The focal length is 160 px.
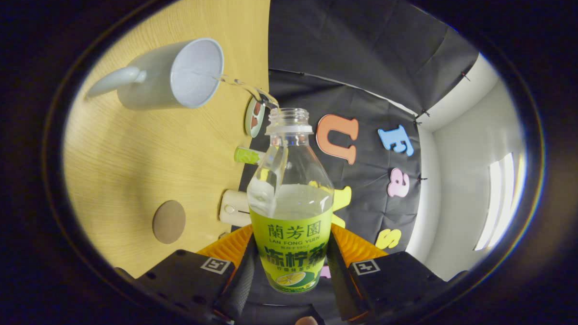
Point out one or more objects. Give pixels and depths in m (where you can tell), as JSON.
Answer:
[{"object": "thin stream", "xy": [244, 87]}, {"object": "bottle", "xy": [290, 202], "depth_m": 0.088}, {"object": "cream-coloured block", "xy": [233, 208], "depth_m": 0.417}, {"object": "cup", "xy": [175, 74]}, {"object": "round brown coaster", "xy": [169, 221]}, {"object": "table", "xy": [126, 168]}]

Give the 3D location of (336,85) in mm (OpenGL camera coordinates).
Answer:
(315, 592, -884)

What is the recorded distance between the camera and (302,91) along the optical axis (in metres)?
0.857

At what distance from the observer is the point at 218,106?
0.342 metres

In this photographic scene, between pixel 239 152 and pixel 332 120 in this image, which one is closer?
pixel 239 152

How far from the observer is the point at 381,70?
27.14 inches

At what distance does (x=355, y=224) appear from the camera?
74.2cm

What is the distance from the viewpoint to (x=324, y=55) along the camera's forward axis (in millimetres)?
682

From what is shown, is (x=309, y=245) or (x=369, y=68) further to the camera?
(x=369, y=68)

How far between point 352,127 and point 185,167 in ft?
2.894

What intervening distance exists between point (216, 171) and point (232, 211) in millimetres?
142

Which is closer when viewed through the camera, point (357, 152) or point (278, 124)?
point (278, 124)

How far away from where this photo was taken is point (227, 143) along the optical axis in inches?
18.78

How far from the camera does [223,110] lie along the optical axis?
15.04 inches

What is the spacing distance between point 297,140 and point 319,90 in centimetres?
92.7

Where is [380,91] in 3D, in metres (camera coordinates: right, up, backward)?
(0.649, 0.589, -0.849)

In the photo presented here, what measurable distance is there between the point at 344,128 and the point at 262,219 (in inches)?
34.53

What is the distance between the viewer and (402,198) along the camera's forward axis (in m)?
0.819
